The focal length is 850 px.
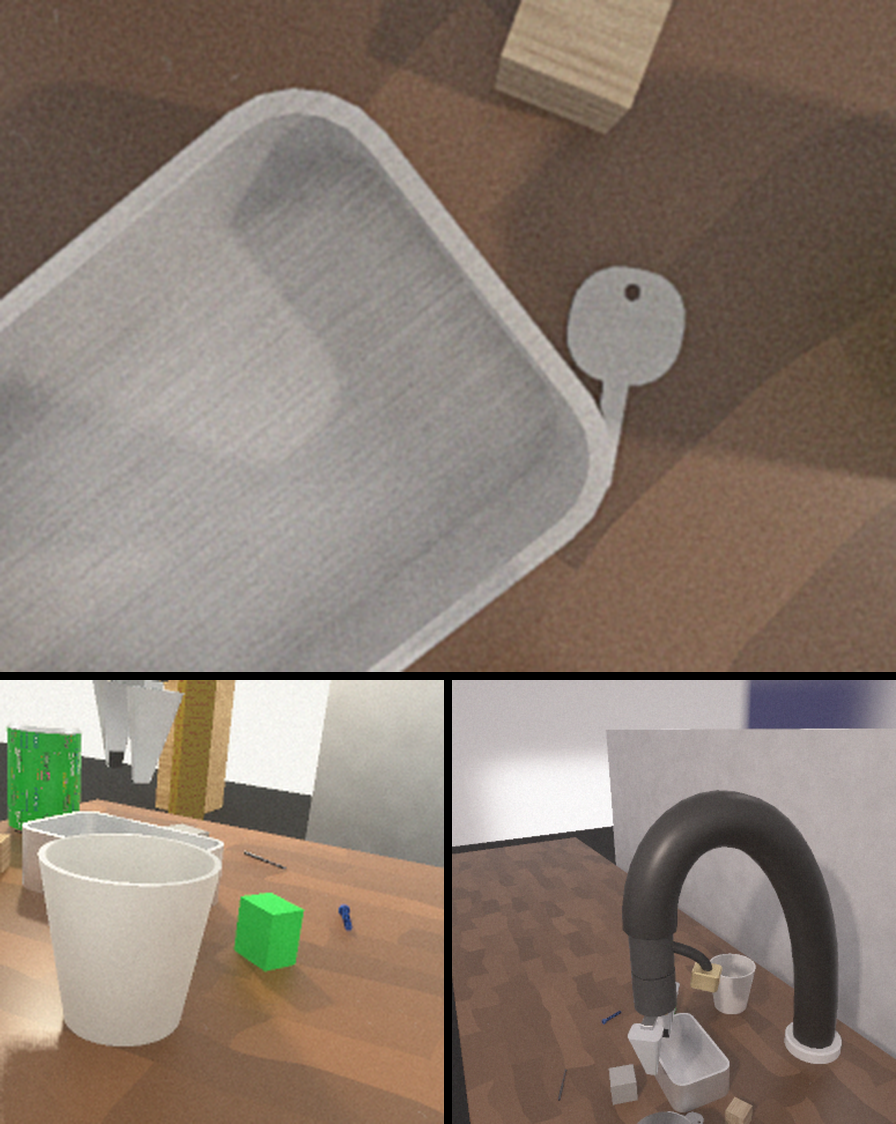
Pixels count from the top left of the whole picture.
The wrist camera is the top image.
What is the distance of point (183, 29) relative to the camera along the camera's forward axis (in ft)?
0.629

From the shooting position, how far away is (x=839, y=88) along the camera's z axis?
0.191m

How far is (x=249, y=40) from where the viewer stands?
0.192 meters

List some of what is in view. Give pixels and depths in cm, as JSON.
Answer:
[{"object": "key", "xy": [623, 336], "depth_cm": 19.1}, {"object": "block", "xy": [586, 28], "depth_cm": 16.5}, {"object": "tray", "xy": [172, 493], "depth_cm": 19.3}]

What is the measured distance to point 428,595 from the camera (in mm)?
162

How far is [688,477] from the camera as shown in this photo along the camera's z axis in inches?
7.70

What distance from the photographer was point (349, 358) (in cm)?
19.2

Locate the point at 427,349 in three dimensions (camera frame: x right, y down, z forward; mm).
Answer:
(-5, 3, 191)

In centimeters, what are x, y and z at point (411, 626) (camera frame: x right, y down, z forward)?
(-0.7, 5.3, 15.3)

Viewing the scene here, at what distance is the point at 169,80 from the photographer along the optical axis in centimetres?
19.2

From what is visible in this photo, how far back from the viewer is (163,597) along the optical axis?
19.5cm
